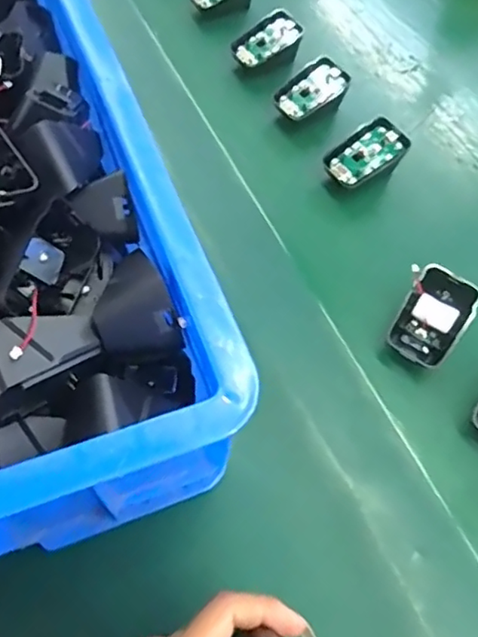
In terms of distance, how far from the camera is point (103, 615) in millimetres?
395

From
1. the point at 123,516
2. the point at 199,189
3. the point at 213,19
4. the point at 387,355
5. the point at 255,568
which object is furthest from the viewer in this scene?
the point at 213,19

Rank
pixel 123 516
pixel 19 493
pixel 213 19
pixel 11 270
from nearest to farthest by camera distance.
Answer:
1. pixel 19 493
2. pixel 11 270
3. pixel 123 516
4. pixel 213 19

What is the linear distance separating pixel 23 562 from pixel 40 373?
0.573 feet

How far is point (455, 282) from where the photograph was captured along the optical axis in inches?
16.99

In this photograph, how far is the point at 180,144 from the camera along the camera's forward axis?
20.53 inches

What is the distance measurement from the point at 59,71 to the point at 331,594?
38.8 cm

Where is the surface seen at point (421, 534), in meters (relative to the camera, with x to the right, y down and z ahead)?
(0.111, 0.131, 0.372)

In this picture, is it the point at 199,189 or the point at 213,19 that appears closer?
the point at 199,189

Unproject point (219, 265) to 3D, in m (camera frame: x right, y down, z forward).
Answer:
(-0.017, -0.045, 0.494)

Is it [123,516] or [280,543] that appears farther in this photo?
[280,543]

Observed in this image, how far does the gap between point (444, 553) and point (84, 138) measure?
0.329 metres

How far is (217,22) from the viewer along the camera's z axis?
0.618 meters

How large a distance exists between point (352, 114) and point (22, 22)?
0.303m

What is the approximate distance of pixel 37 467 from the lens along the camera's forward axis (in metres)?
0.242

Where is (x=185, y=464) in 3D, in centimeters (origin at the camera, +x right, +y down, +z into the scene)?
(-3.2, 8.8, 36.2)

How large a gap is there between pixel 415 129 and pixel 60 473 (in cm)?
46.1

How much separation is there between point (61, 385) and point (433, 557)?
0.796 ft

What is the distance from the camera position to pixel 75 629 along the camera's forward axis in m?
0.391

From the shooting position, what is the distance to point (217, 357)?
27.1 centimetres

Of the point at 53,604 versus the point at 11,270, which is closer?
the point at 11,270

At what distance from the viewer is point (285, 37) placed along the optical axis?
0.564 m

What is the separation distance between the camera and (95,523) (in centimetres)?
35.6
